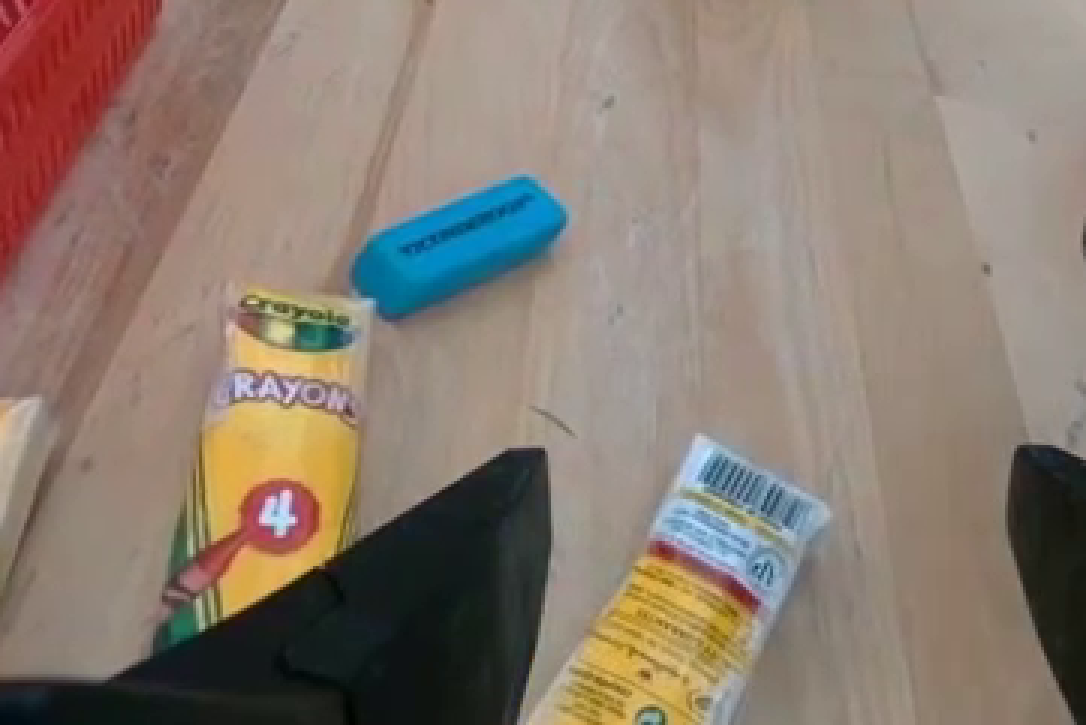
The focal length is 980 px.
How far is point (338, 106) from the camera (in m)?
0.297
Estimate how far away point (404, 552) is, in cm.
7.8
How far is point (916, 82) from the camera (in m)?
0.378
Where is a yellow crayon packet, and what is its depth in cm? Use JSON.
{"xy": [281, 449], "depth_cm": 19.5}
